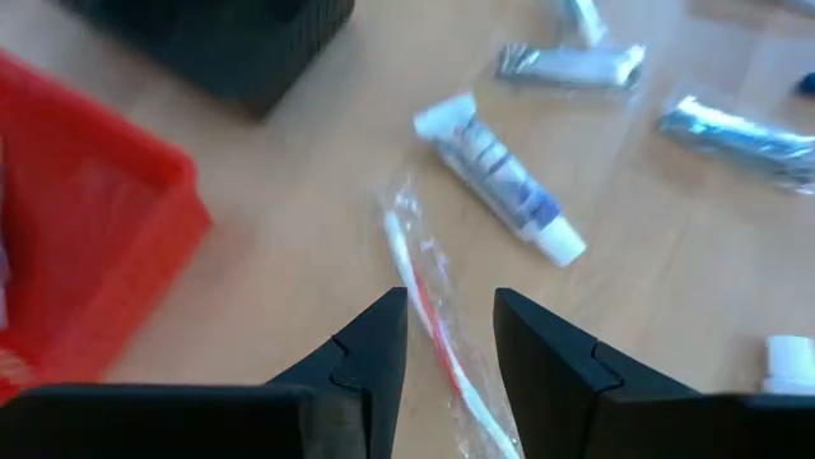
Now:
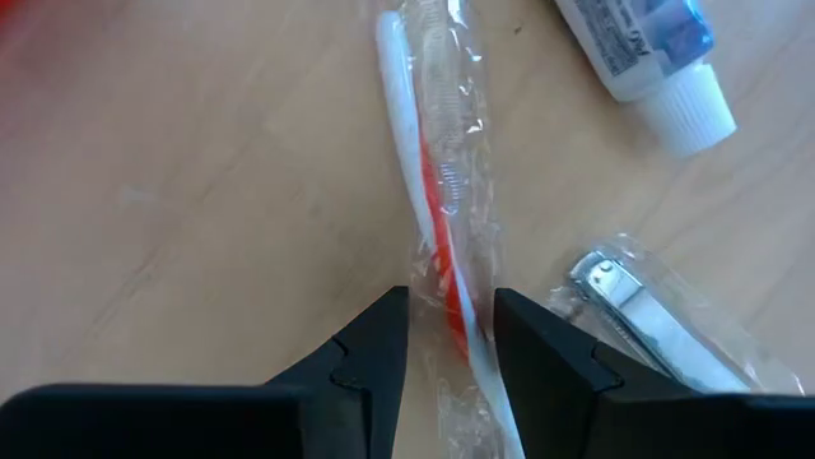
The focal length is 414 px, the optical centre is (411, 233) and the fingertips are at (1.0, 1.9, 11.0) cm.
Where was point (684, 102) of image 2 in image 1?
[555, 240]
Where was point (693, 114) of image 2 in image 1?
[561, 244]
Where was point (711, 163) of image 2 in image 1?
[583, 270]
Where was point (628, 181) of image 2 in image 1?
[539, 285]
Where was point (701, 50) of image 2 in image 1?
[554, 214]
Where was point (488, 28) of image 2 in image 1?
[447, 215]
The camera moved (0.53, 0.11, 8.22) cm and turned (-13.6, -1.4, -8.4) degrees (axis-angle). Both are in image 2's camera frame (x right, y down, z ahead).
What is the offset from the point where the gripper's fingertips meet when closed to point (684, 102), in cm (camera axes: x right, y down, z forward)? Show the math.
Same point in image 1: (555, 240)
Lens distortion: small
Without the rotation = (555, 240) rotated by (13.6, 1.4, 8.4) degrees = (574, 163)
Disparity in x = 574 − 684 = -110 px
Pixels from centre = 574 − 411 = 163 px
Depth = (focal length × move right − pixels from centre × move ahead) ÷ disparity = (414 × 0.53 − 163 × 8.22) ÷ (-110) = (219.42 − 1339.86) ÷ (-110) = -1120.44 ÷ (-110) = 10.2 cm
Right of the camera = (x − centre x) × depth ÷ focal length = (684 − 411) × 10.2 ÷ 414 = 6.7 cm
Down from the camera = (y − centre y) × depth ÷ focal length = (102 − 233) × 10.2 ÷ 414 = -3.2 cm
From the fingertips = (right, down, depth) − fingertips = (6.7, -3.2, 10.2) − (1.0, 1.9, 11.0) = (5.7, -5.1, -0.8) cm
Between the fingers? no
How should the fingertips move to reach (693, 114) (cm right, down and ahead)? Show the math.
Same point in image 1: (561, 244)
Lens distortion: small
Without the rotation = (561, 244) rotated by (13.6, 1.4, 8.4) degrees = (579, 168)
Disparity in x = 579 − 693 = -114 px
Pixels from centre = 579 − 411 = 168 px
Depth = (focal length × move right − pixels from centre × move ahead) ÷ disparity = (414 × 0.53 − 168 × 8.22) ÷ (-114) = (219.42 − 1380.96) ÷ (-114) = -1161.54 ÷ (-114) = 10.2 cm
Right of the camera = (x − centre x) × depth ÷ focal length = (693 − 411) × 10.2 ÷ 414 = 6.9 cm
Down from the camera = (y − centre y) × depth ÷ focal length = (114 − 233) × 10.2 ÷ 414 = -2.9 cm
From the fingertips = (right, down, depth) − fingertips = (6.9, -2.9, 10.2) − (1.0, 1.9, 11.0) = (5.9, -4.8, -0.8) cm
Between the fingers? no
